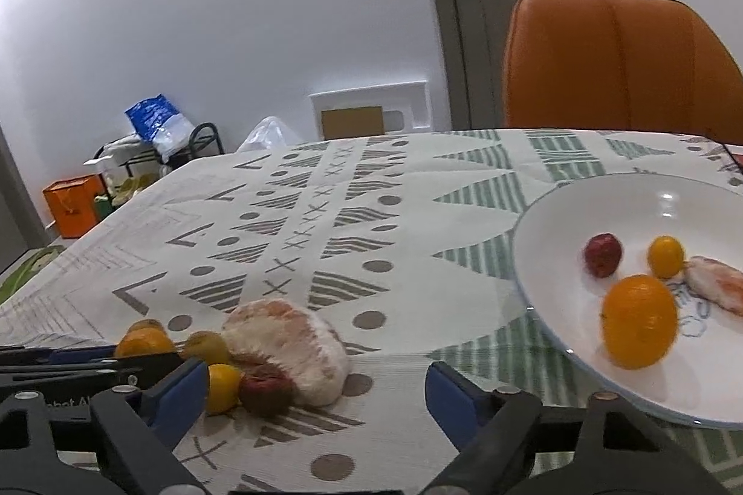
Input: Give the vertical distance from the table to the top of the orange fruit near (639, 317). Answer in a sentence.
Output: It reaches 1.6 inches.
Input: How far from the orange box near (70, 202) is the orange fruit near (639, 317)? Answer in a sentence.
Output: I'd say 102.6 inches.
